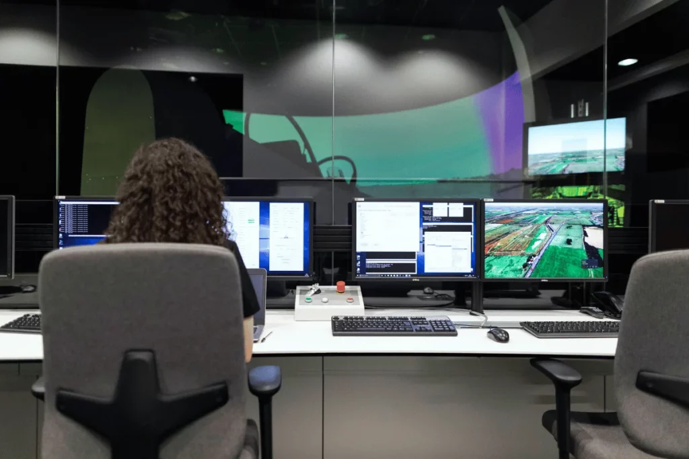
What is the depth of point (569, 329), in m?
1.501
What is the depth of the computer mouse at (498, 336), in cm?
142.6
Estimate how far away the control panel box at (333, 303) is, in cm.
175.0
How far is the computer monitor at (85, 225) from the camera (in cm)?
177.8
